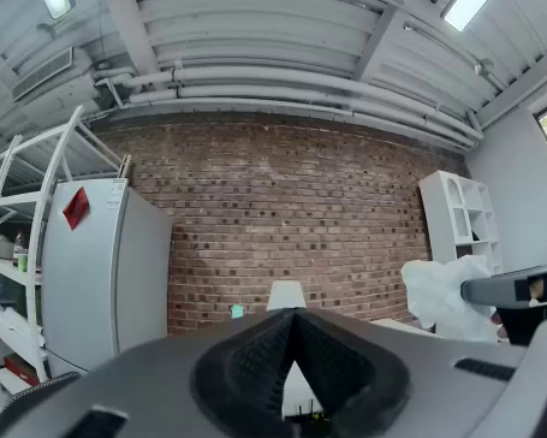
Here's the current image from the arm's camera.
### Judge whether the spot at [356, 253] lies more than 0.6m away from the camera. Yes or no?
yes

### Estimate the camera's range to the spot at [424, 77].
1.16m

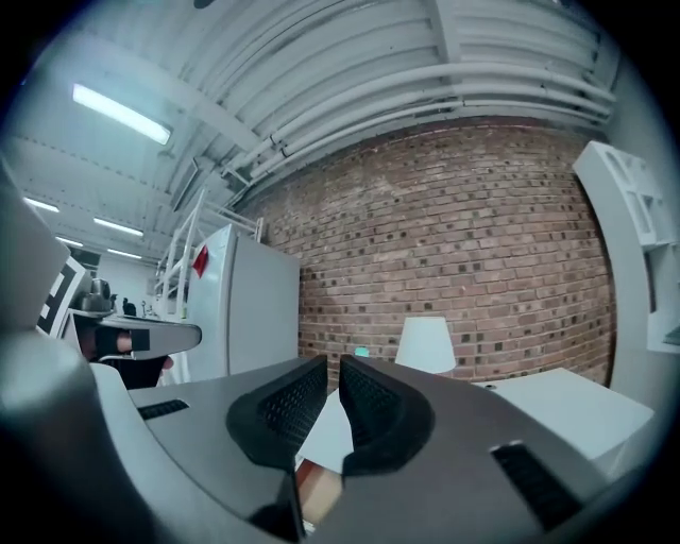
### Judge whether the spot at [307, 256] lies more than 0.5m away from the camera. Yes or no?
yes

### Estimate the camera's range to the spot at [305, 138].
1.07m

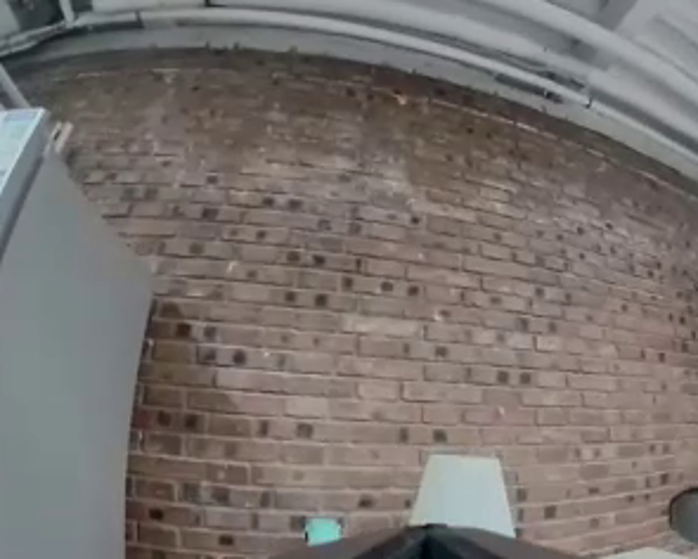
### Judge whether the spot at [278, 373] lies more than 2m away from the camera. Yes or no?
no

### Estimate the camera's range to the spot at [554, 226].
1.17m

